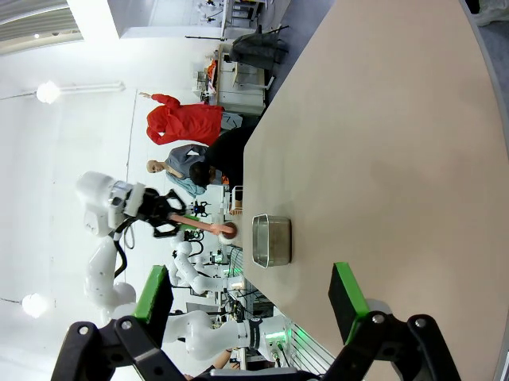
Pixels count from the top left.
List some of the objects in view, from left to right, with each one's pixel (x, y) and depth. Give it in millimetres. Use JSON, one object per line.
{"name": "ceiling light", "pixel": [48, 92], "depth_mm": 3785}
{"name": "white cabinet", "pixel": [235, 94], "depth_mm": 4179}
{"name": "black office chair", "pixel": [260, 50], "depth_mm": 3223}
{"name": "metal rectangular container", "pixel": [271, 235], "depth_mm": 615}

